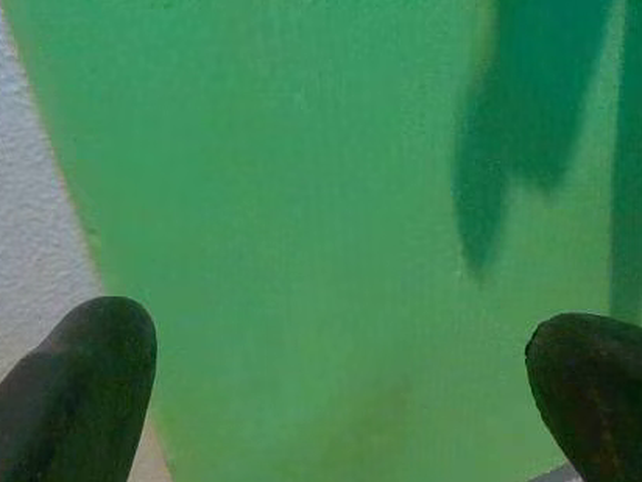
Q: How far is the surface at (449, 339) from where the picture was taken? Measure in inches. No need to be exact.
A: 8 inches
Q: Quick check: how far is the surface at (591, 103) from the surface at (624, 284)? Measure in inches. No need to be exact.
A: 3 inches
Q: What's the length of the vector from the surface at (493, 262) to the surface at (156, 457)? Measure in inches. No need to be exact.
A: 4 inches
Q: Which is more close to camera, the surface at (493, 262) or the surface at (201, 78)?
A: The surface at (201, 78)
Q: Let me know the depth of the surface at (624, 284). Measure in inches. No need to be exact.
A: 8 inches
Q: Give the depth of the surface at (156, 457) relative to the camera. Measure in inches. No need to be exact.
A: 7 inches
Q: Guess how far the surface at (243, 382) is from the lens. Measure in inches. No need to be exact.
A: 7 inches
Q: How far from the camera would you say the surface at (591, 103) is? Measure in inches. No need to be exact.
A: 7 inches
